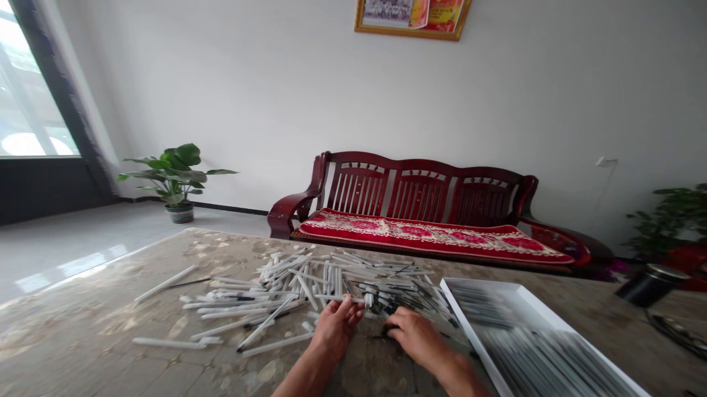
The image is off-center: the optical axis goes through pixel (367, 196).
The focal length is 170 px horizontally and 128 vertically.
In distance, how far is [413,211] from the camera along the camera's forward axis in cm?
143.0

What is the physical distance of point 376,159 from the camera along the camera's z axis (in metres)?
1.38

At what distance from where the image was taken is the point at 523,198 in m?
1.36

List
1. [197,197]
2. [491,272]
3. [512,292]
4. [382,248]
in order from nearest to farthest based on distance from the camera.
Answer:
[512,292] < [491,272] < [382,248] < [197,197]

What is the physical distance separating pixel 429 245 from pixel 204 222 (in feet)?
6.34

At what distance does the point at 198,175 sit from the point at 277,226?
85.6 cm

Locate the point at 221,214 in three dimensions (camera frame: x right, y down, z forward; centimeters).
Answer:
(-151.2, 24.6, 180.0)

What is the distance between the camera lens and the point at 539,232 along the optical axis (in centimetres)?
123.0

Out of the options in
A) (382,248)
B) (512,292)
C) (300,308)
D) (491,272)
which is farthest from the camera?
(382,248)

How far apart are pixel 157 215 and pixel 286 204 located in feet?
4.65

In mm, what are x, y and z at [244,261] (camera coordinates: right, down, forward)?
(-376, 268, 534)

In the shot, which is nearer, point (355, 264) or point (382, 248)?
point (355, 264)

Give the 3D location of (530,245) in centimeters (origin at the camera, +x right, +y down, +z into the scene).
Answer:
(109.2, 43.7, 116.4)

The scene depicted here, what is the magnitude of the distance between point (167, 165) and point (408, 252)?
6.032 feet

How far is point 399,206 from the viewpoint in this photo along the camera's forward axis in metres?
1.42

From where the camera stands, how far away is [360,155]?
1.36 m

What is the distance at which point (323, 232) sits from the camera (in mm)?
970

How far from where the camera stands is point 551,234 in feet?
3.73

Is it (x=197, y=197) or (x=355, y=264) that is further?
(x=197, y=197)

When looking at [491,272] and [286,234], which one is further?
[286,234]

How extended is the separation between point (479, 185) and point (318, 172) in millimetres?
1294

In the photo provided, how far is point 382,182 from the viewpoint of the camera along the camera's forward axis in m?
1.40

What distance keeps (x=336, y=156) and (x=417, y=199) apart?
0.80 meters
